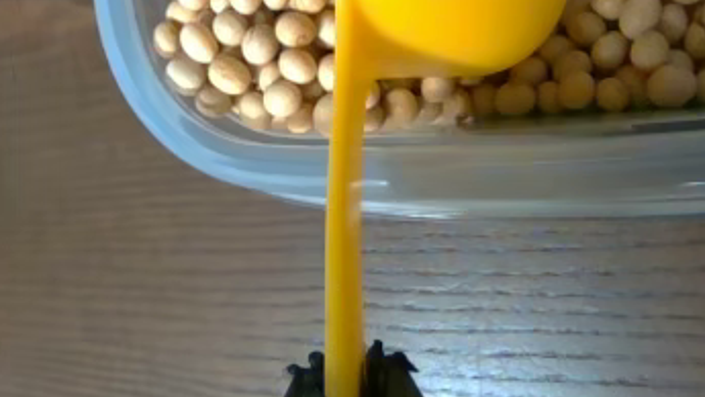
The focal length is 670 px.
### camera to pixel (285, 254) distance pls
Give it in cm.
19.5 centimeters

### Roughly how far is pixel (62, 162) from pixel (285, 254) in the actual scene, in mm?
94 millimeters

